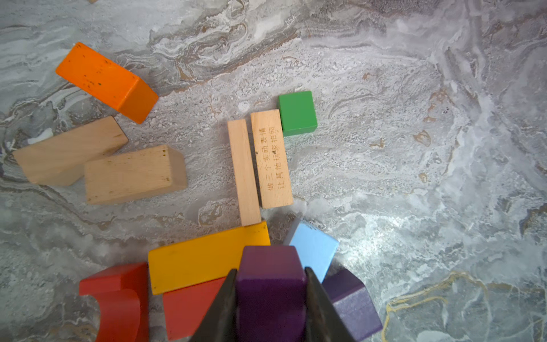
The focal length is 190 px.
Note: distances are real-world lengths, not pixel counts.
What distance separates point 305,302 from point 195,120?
6.12 inches

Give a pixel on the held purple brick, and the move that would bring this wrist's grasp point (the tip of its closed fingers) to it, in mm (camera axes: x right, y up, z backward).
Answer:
(271, 298), offset (0, 1, 17)

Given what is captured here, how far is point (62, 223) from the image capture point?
0.158 metres

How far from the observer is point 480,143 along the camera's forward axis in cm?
17.7

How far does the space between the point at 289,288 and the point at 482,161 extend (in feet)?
0.705

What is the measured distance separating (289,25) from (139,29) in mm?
146

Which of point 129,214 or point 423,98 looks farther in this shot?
point 423,98

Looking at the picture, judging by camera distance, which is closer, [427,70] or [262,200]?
[262,200]

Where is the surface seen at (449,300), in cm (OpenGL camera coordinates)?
(14.6, -10.2, -15.7)

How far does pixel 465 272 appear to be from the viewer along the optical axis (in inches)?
6.30

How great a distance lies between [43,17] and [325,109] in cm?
28.4

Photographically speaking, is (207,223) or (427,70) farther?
(427,70)

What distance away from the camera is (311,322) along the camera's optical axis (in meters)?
0.075

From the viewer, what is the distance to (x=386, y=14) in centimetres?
19.5

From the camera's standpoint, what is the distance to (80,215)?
15.9 centimetres

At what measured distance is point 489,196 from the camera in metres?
0.170

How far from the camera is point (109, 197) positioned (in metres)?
0.134

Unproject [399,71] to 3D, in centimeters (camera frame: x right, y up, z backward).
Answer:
(12.4, 8.7, -18.6)
